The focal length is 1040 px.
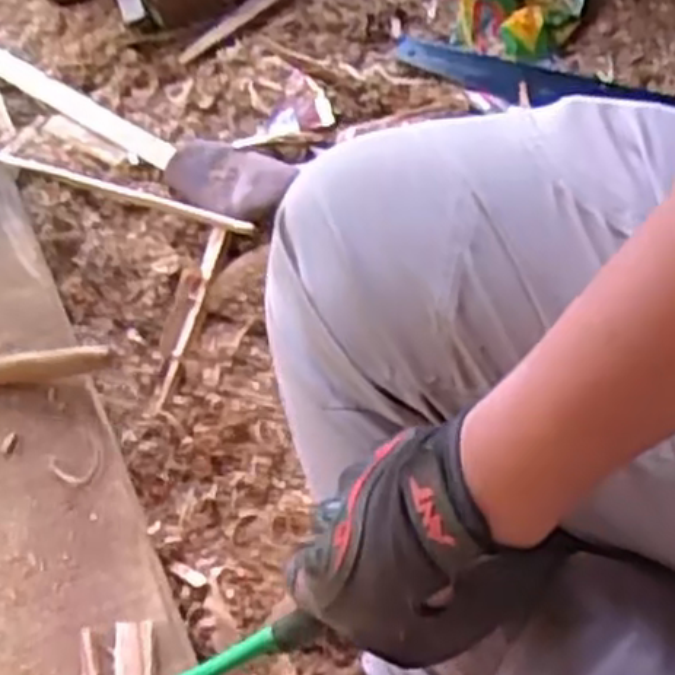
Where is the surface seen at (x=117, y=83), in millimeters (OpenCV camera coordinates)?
(-186, -215, 882)

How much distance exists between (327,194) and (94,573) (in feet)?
0.889

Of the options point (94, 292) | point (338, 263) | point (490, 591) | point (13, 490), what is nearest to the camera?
point (490, 591)

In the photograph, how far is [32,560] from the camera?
0.645 meters

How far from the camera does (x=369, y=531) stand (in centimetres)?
43.5

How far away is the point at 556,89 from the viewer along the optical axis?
0.833m

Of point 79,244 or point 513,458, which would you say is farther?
point 79,244

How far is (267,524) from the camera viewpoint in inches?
27.08

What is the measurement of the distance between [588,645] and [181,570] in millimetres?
289

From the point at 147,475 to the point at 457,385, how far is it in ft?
0.949

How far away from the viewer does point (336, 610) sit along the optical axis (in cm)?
45.2

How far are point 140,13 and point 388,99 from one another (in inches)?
8.98

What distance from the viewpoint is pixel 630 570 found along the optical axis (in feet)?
1.685

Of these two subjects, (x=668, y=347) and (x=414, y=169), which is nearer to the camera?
(x=668, y=347)

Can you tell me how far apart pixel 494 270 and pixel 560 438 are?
133 mm

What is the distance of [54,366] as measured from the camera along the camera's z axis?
685 mm

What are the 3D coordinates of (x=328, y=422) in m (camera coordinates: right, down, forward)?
(-0.004, 0.045, 0.554)

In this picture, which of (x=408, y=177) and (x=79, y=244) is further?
(x=79, y=244)

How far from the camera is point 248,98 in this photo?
2.840ft

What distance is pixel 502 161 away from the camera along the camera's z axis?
1.733ft

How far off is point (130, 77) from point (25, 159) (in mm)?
118

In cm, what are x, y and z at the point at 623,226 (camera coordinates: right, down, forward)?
(13.5, -5.2, 48.1)

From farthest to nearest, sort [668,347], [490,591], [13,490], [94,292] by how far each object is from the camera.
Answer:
[94,292] > [13,490] > [490,591] > [668,347]
